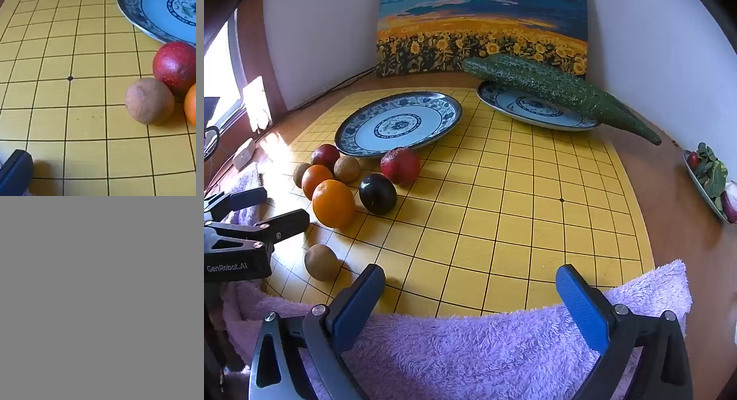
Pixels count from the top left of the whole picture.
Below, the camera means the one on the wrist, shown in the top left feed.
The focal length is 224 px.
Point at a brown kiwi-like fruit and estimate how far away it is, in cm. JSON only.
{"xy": [149, 100], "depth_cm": 11.1}
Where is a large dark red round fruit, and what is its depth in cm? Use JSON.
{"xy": [179, 67], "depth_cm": 11.8}
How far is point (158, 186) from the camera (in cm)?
10.6
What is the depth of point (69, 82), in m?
0.146
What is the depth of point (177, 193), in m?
0.103
